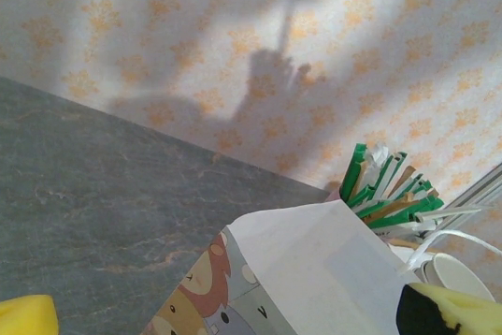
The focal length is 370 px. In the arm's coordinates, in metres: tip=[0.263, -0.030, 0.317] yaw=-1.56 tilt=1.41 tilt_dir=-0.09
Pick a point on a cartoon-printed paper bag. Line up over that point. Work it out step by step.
Cartoon-printed paper bag: at (296, 277)
Where the gripper would land: below the picture
Offset right in the picture ≈ 0.065 m
Offset up in the picture ≈ 0.058 m
Picture right, in the arm's axes = (cos(yaw), sin(yaw)) = (cos(-1.56), sin(-1.56)) = (0.011, -1.000)
Picture up, in the arm's axes = (-sin(yaw), cos(yaw)) = (1.000, 0.011)
Move = offset right × picture right + offset up × picture up = 0.065 × (0.011, -1.000) + 0.058 × (1.000, 0.011) = (0.059, -0.064) m
Target = tip + move = (0.263, -0.030) + (0.059, -0.064) = (0.322, -0.094) m
Length of the move = √(0.059² + (-0.064)²) = 0.087 m
Lined up to begin with (within 0.02 m)? 0.087 ≥ 0.02, so no
